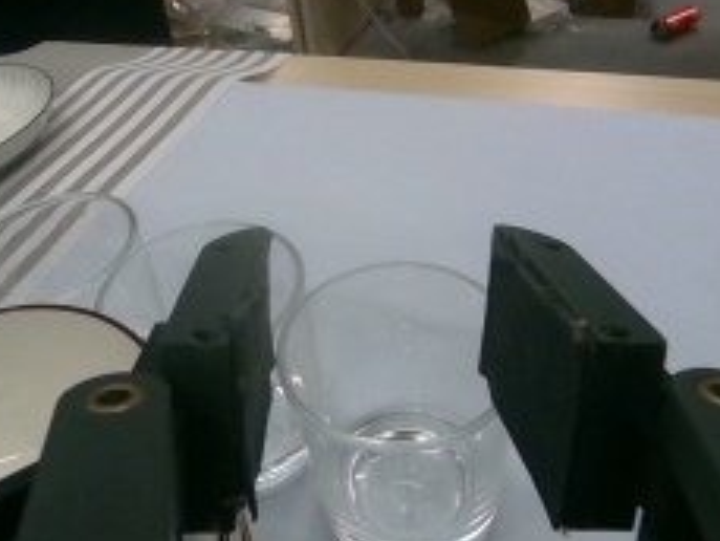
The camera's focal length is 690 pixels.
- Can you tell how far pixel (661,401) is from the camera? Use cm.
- 7.1cm
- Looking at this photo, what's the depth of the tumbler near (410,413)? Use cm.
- 27.5cm
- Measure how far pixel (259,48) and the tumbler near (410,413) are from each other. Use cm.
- 196.0cm
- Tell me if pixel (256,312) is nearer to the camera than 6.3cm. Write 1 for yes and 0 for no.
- 0
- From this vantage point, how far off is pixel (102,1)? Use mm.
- 1400mm
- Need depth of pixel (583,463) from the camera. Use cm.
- 7.5cm
